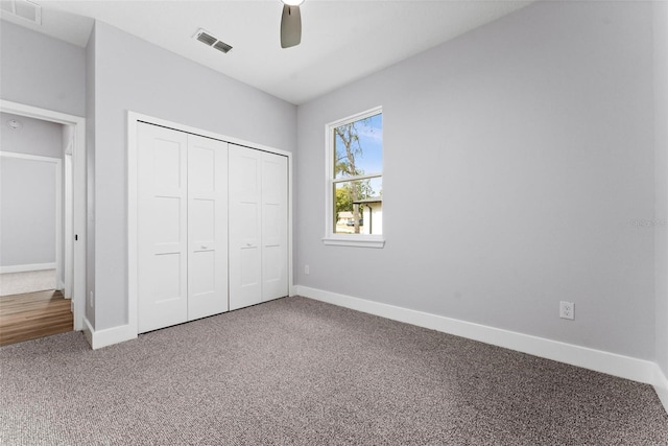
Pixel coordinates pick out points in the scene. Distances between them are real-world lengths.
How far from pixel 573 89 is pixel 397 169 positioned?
4.95 feet

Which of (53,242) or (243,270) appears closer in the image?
(243,270)

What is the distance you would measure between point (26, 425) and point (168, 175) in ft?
6.75

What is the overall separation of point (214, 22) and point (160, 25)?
1.61 ft

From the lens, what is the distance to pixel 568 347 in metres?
2.09

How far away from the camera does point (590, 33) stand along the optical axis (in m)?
2.01

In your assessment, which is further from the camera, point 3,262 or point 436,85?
point 3,262

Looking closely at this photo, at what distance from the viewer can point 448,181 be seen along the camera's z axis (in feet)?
8.89

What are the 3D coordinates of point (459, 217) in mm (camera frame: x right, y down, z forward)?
(1153, -48, 2639)

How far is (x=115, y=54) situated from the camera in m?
2.52

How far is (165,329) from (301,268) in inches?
71.5

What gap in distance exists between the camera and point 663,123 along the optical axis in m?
1.67

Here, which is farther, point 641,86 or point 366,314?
point 366,314

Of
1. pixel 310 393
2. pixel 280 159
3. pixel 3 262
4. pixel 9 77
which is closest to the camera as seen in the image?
pixel 310 393

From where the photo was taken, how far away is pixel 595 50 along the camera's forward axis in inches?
78.3

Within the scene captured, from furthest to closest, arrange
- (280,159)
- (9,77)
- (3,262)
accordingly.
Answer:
(3,262) > (280,159) > (9,77)

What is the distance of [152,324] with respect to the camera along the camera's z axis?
2.74 m

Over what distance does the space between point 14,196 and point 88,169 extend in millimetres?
5254

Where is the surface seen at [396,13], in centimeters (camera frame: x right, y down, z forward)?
(51, -171, 235)

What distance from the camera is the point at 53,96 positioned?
2.61 meters

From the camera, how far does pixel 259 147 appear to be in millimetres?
3664

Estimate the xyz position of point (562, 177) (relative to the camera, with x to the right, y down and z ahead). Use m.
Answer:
(1.69, -0.34, 2.13)

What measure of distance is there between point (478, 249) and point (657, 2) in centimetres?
188
